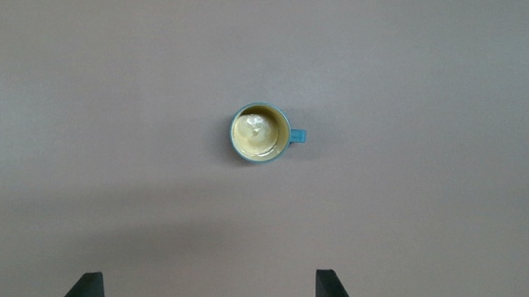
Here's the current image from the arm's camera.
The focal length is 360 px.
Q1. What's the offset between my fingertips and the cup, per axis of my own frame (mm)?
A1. 59 right, 30 up, 414 forward

